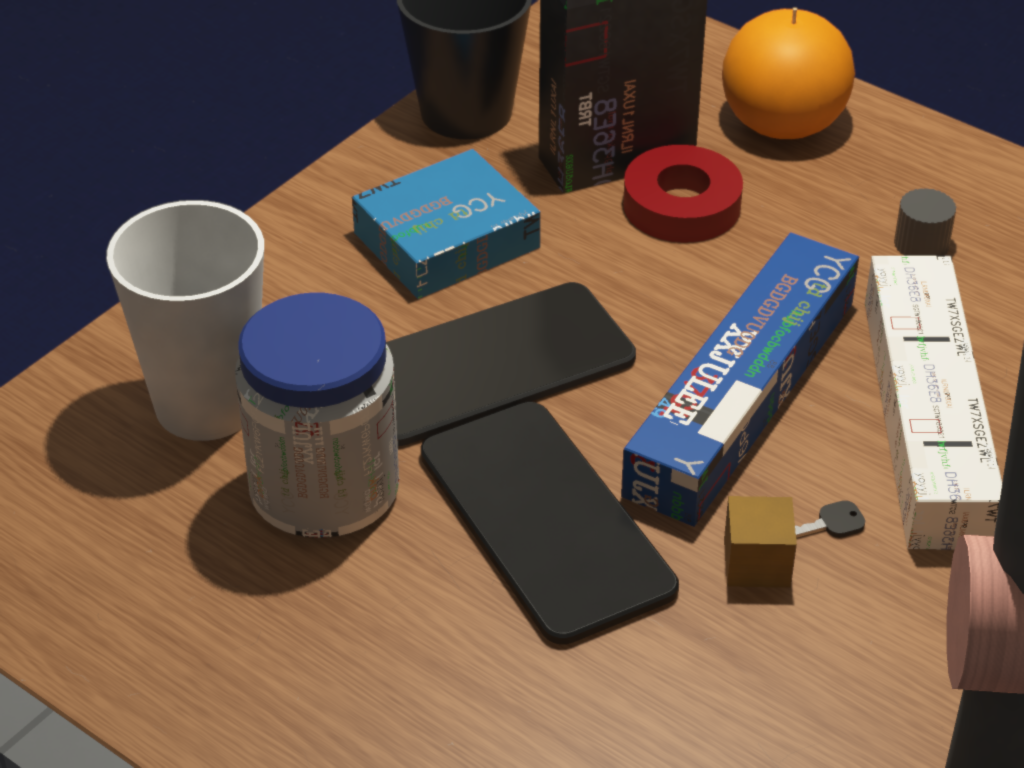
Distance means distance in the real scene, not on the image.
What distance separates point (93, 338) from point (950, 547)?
1.595 feet

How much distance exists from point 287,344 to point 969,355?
36.7 cm

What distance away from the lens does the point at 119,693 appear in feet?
3.322

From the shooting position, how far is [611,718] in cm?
100.2

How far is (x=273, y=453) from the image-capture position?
1044 mm

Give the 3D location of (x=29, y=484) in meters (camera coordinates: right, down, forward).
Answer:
(-0.253, 0.053, 1.114)

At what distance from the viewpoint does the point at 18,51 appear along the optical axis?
285.5cm

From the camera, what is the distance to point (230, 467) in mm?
1123

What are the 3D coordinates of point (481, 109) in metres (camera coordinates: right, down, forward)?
(-0.019, -0.170, 1.315)

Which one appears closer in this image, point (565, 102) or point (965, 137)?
point (565, 102)

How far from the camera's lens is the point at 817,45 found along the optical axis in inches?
50.58

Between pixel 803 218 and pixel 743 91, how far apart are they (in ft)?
0.290

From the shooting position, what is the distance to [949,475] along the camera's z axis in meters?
1.068

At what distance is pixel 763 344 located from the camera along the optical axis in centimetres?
113.9

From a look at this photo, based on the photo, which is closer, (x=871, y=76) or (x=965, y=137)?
(x=965, y=137)

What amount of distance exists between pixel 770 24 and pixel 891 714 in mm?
476

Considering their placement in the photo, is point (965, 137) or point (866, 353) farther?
point (965, 137)
